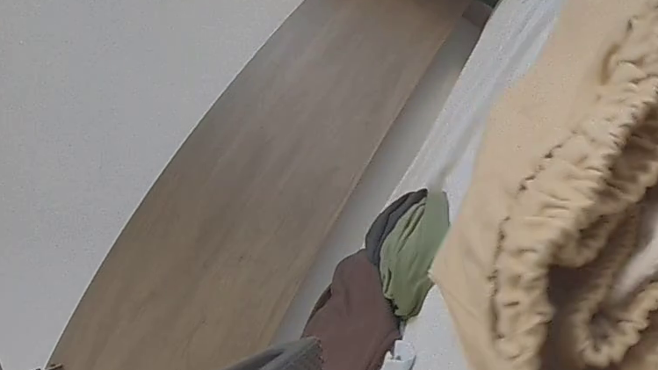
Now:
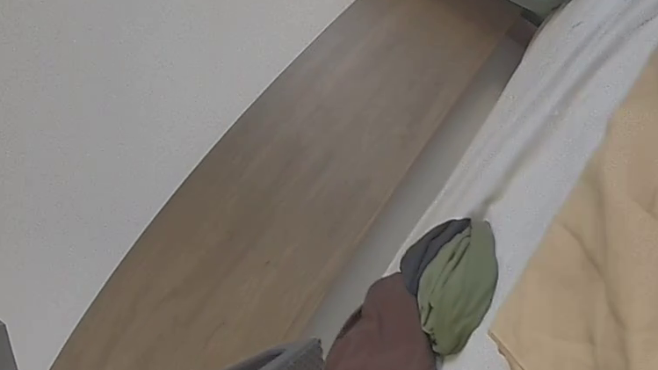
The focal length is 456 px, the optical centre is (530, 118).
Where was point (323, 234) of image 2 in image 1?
[294, 224]
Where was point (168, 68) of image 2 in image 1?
[130, 74]
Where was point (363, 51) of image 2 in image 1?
[322, 42]
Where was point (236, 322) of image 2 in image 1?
[216, 318]
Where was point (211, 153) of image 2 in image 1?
[178, 154]
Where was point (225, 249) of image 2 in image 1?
[199, 247]
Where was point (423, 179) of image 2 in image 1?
[390, 164]
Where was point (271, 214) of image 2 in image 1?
[241, 209]
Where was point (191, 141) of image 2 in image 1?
[159, 144]
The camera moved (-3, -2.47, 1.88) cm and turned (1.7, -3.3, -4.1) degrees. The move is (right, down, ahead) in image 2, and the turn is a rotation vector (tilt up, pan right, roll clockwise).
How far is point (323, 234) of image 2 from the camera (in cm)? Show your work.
In image 1: (294, 224)
Lens distortion: too large to triangulate
Depth ≈ 90.7 cm
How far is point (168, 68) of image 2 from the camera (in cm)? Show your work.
In image 1: (130, 74)
Lens distortion: too large to triangulate
Depth ≈ 91.0 cm
